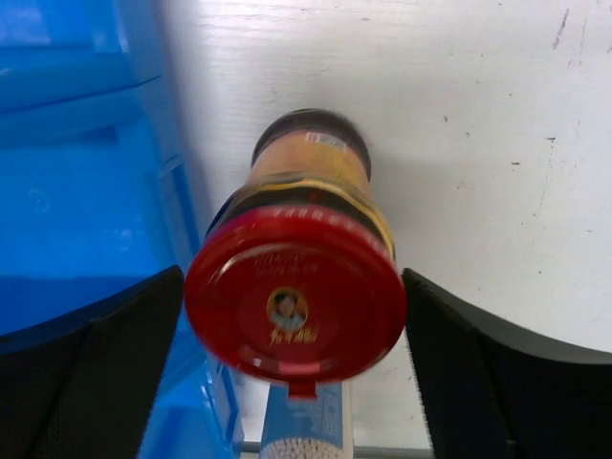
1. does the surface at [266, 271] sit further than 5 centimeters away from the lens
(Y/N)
Y
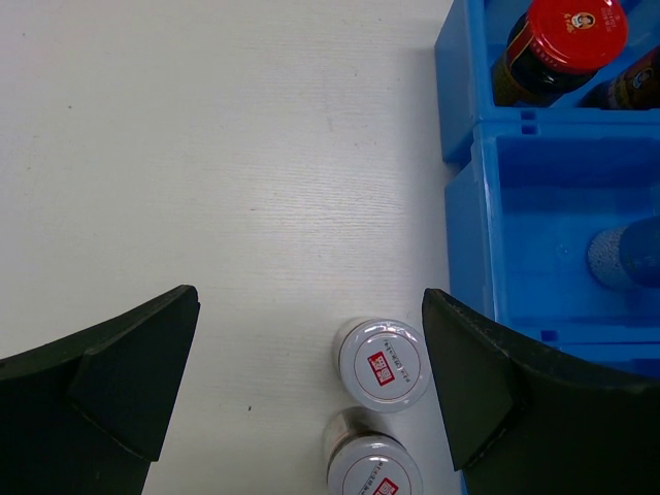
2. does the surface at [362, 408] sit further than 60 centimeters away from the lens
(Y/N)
N
